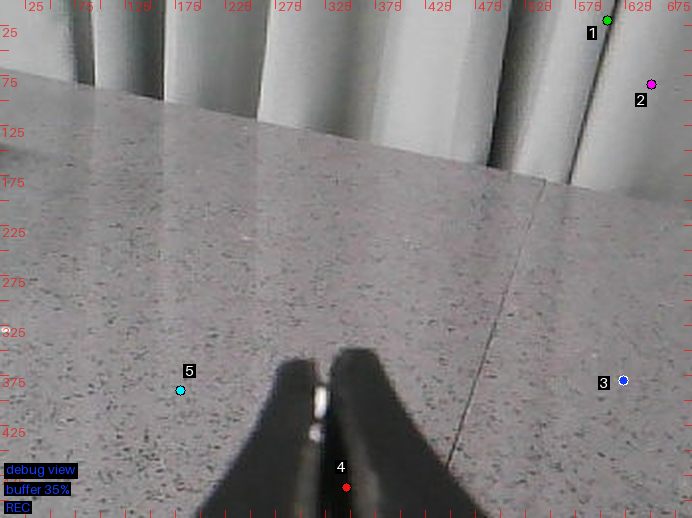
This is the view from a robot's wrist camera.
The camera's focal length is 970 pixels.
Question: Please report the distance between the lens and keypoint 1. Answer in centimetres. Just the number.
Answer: 65.5

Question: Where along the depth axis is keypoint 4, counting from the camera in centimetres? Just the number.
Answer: 9.0

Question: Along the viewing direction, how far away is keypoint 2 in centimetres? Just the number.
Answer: 66.0

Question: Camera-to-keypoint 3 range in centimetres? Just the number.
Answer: 48.1

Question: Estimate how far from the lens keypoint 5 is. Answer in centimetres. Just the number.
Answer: 43.4

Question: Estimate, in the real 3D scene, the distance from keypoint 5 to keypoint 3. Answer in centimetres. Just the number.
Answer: 21.1

